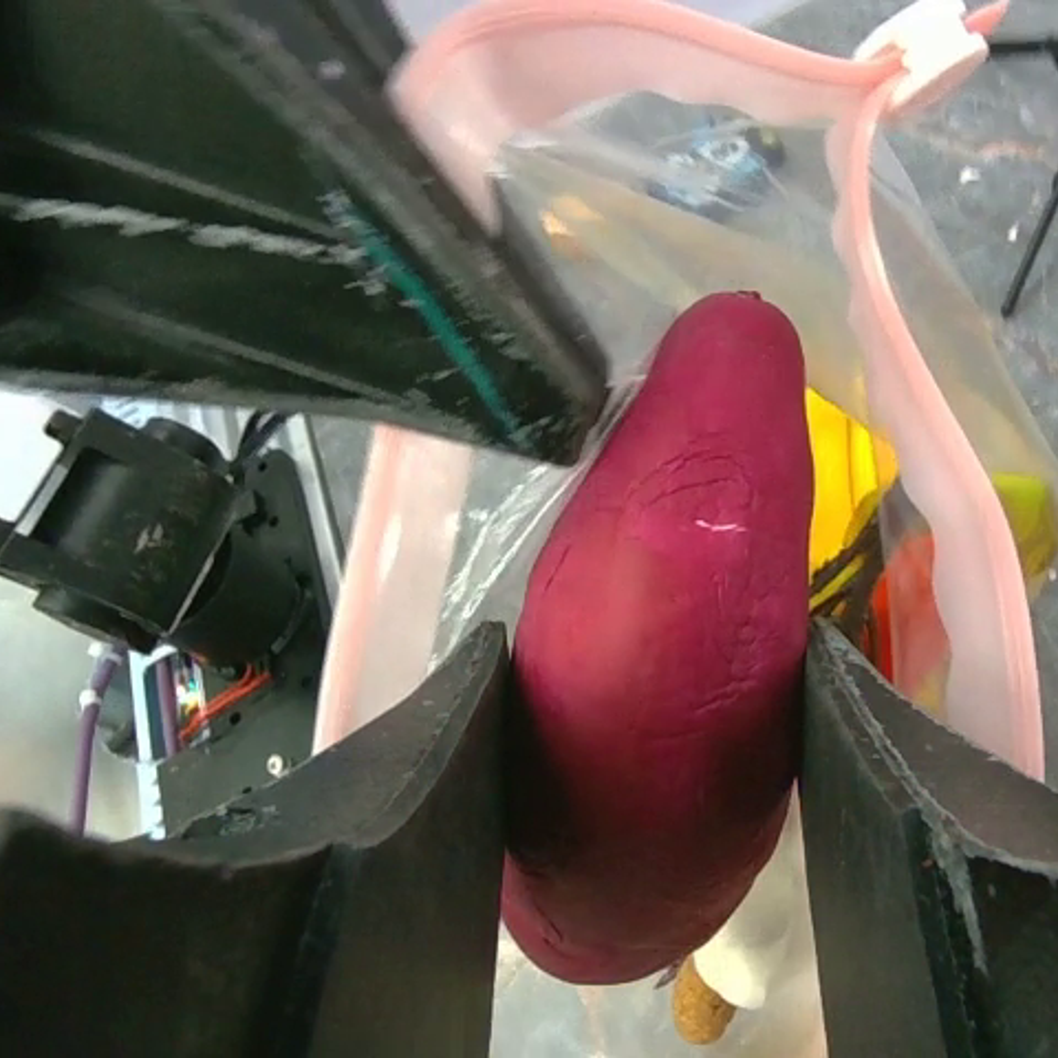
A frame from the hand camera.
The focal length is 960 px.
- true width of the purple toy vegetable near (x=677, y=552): 4 centimetres.
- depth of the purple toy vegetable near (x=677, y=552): 12 centimetres.
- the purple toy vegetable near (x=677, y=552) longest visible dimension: 9 centimetres.
